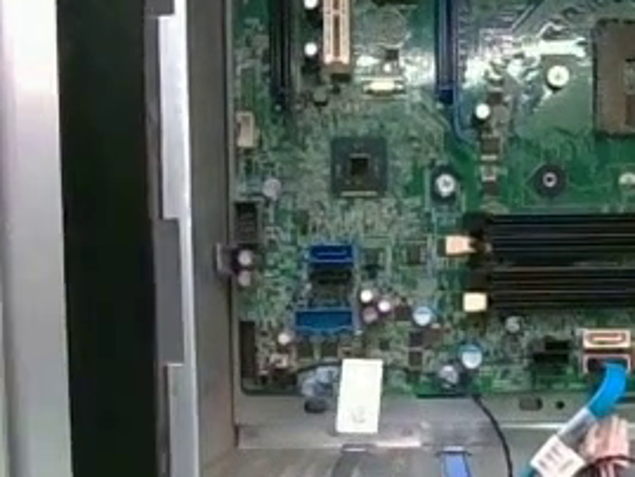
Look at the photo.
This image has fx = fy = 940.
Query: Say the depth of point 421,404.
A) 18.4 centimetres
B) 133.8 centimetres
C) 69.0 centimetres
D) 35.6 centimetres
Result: D)
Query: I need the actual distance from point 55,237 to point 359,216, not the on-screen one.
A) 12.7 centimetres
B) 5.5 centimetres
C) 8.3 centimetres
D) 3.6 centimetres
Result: A)
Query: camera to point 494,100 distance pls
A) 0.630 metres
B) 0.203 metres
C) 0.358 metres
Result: C)
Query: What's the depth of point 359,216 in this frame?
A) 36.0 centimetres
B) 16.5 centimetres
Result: A)
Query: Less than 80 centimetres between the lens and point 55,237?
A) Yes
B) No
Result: A)
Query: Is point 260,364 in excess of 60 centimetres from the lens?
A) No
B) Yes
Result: A)
